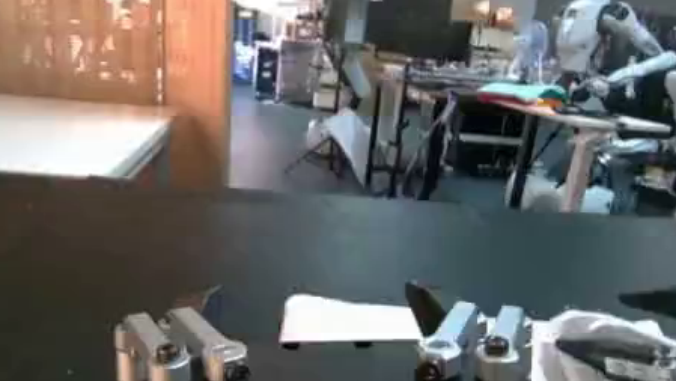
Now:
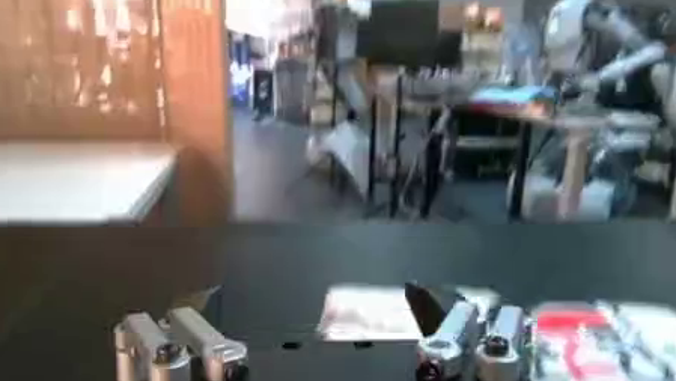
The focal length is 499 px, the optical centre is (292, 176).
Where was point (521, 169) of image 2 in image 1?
[523, 168]
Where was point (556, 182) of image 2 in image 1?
[557, 183]
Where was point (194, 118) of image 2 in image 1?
[194, 90]
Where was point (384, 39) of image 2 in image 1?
[394, 26]
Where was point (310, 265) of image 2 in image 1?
[304, 240]
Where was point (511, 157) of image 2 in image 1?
[512, 156]
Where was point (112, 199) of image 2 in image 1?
[97, 158]
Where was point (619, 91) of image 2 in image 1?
[629, 96]
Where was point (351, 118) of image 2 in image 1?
[354, 103]
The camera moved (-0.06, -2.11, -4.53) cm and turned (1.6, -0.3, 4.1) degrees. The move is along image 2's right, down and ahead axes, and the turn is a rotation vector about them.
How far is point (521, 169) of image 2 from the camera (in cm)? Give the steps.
Same point in image 1: (523, 168)
Lens distortion: small
Without the rotation = (523, 168) rotated by (-1.6, 0.3, -4.1) degrees = (525, 165)
Disparity in x = 525 - 521 = 4 px, too small to triangulate
Depth ≈ 257.1 cm
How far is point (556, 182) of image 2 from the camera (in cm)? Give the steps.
Same point in image 1: (557, 183)
Lens distortion: small
Without the rotation = (557, 183) rotated by (-1.6, 0.3, -4.1) degrees = (561, 178)
Disparity in x = 561 - 556 = 5 px, too small to triangulate
Depth ≈ 296.4 cm
